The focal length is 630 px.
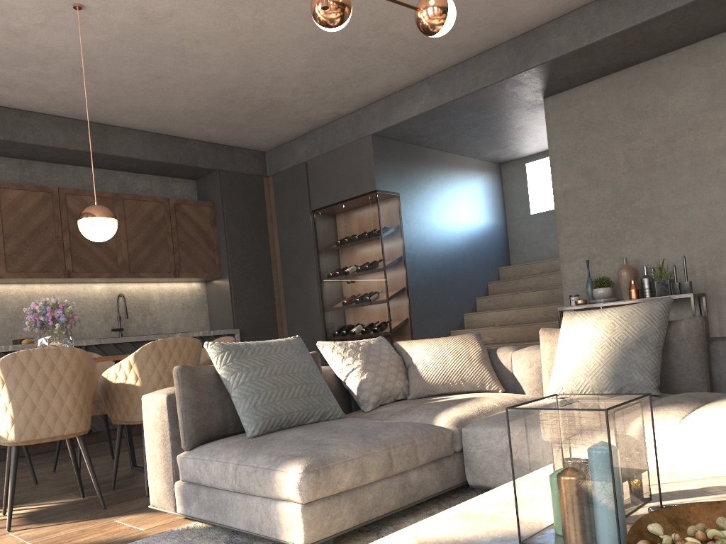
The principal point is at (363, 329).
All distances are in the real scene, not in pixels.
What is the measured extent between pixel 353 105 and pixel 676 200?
3.14 meters

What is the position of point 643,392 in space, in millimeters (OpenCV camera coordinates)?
(1158, 259, 2585)

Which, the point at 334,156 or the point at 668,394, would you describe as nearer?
the point at 668,394

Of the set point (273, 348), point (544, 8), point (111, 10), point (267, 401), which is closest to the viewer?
point (267, 401)

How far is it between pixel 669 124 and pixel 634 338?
10.3 feet

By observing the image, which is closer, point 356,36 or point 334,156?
point 356,36

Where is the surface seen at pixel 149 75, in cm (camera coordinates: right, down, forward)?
(-176, -210, 517)

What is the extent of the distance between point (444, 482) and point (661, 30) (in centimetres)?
392

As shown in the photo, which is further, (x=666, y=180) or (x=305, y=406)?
(x=666, y=180)

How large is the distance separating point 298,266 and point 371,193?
52.9 inches

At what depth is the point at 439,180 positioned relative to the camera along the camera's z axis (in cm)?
707

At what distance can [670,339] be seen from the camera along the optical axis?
275 centimetres

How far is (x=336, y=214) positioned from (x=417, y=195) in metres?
0.90

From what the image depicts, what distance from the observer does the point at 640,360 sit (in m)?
2.64

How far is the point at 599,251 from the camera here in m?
5.50

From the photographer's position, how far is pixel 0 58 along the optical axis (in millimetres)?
4646

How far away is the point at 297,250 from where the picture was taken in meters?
7.19

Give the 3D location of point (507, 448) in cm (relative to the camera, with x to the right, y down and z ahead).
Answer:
(56, 46, 245)

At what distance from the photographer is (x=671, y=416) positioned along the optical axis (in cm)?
215

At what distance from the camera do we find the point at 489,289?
7582 millimetres

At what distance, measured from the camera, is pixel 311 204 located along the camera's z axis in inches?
276

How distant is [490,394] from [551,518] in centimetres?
208

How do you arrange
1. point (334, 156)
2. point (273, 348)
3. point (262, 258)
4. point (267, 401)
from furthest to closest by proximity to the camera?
1. point (262, 258)
2. point (334, 156)
3. point (273, 348)
4. point (267, 401)
